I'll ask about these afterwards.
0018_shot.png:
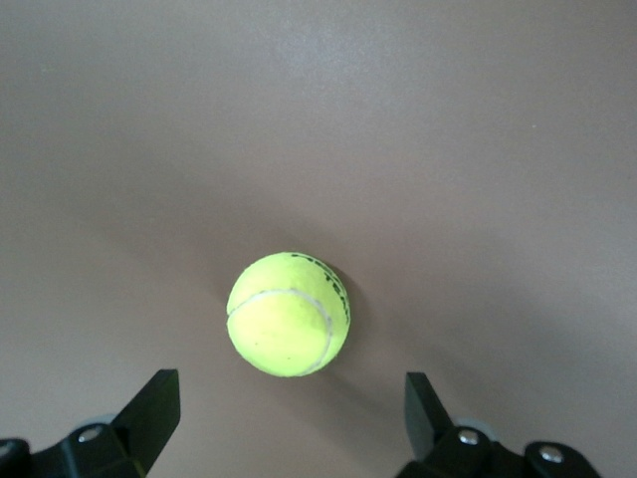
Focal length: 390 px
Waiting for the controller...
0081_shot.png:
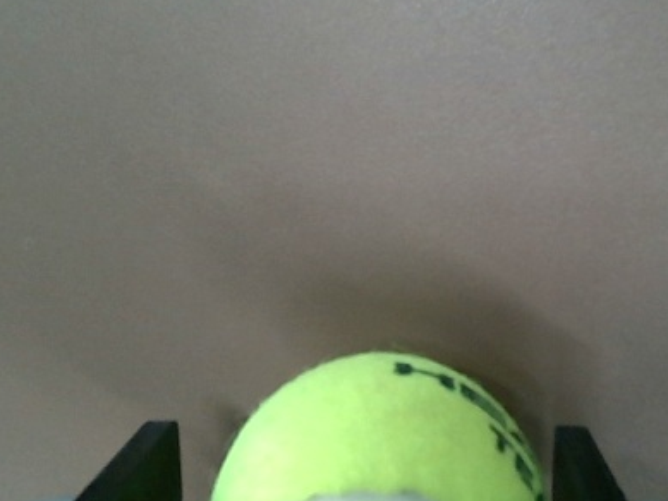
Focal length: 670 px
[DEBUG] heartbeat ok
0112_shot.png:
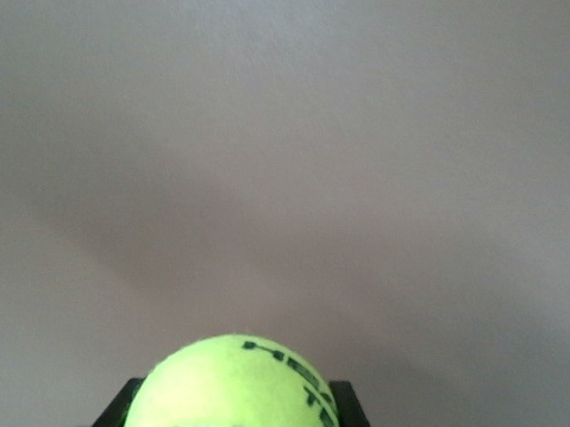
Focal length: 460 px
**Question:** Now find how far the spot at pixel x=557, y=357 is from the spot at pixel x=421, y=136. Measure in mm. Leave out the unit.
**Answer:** 129

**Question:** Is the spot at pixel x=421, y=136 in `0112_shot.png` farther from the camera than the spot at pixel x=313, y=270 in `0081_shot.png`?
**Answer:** yes

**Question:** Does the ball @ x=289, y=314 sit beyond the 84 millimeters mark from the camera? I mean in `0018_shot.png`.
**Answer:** yes

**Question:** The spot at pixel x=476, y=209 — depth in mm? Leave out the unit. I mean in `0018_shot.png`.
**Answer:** 206

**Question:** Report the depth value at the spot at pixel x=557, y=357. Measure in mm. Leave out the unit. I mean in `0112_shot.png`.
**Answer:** 227

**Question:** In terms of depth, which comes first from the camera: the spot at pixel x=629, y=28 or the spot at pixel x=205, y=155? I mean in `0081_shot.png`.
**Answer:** spot at pixel x=629, y=28

